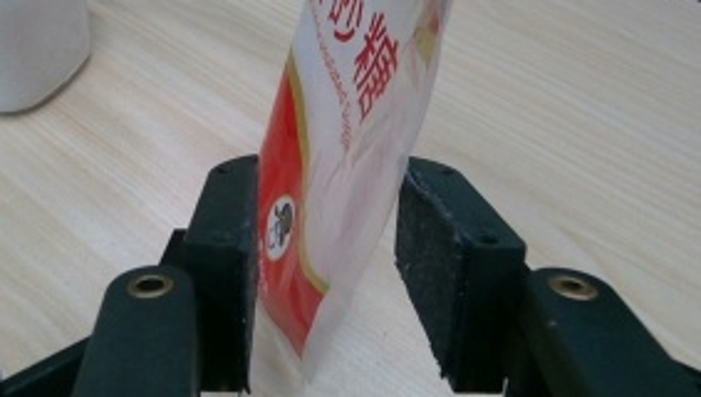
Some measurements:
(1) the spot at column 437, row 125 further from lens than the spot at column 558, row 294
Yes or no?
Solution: Yes
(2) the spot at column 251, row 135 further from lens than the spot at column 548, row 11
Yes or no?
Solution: No
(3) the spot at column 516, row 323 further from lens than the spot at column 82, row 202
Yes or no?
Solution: No
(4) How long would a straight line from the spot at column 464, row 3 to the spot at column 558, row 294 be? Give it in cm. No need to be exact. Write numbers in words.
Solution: Thirty-six centimetres
